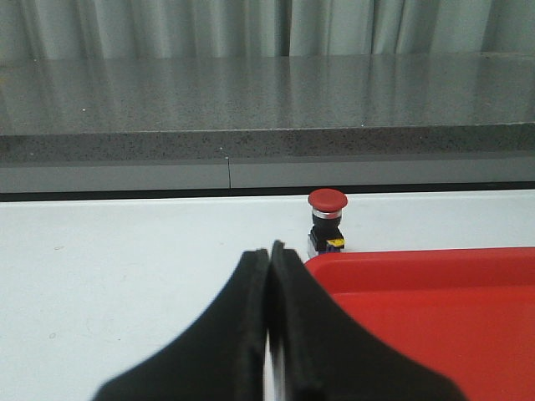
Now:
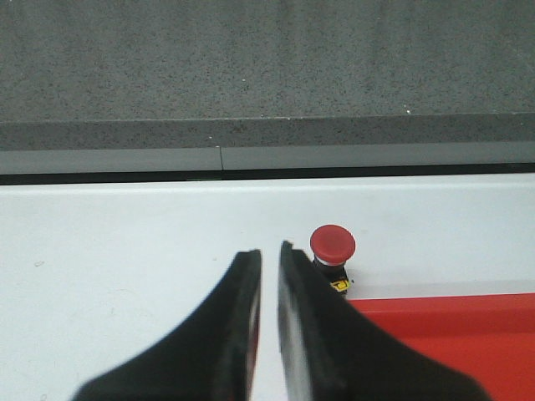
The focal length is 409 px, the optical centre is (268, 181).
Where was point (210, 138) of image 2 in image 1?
[221, 149]
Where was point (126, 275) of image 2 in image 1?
[139, 254]
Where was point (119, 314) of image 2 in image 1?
[130, 280]
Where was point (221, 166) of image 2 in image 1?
[229, 185]
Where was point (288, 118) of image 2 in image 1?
[288, 129]
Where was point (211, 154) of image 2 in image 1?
[220, 172]
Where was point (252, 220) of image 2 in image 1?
[256, 219]
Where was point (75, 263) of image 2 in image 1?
[92, 247]
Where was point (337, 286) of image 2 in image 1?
[334, 242]
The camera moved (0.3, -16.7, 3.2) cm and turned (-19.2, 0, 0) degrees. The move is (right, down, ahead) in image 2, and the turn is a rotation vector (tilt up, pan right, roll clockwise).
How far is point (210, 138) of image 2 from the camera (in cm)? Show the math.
Same point in image 1: (221, 149)
Lens distortion: small
Without the rotation = (221, 149) rotated by (19.2, 0, 0) degrees = (217, 2)
Parallax in y = 2 - 138 = -136 px
Pixels from centre = 2 - 181 = -179 px
Depth = (focal length * move down - pixels from centre * move ahead) / parallax = (409 * (-16.7) - (-179) * 3.2) / (-136) = (-6830.3 - (-572.8)) / (-136) = -6257.5 / (-136) = 46.0 cm
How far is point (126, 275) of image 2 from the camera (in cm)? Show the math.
Same point in image 1: (139, 254)
Lens distortion: small
Without the rotation = (139, 254) rotated by (19.2, 0, 0) degrees = (139, 116)
Parallax in y = 116 - 275 = -159 px
Pixels from centre = 116 - 181 = -65 px
Depth = (focal length * move down - pixels from centre * move ahead) / parallax = (409 * (-16.7) - (-65) * 3.2) / (-159) = (-6830.3 - (-208)) / (-159) = -6622.3 / (-159) = 41.6 cm
